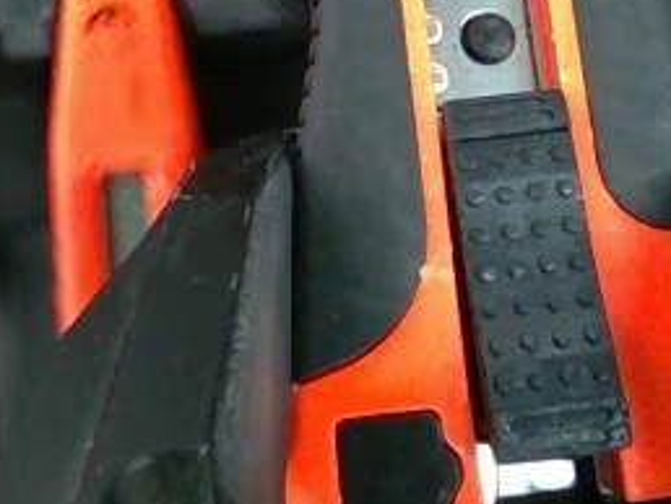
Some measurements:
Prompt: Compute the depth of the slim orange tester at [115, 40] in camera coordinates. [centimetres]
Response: 11.9 cm

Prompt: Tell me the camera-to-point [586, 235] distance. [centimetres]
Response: 9.7 cm

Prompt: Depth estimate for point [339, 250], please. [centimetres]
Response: 9.8 cm

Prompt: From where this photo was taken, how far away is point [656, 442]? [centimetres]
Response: 9.5 cm

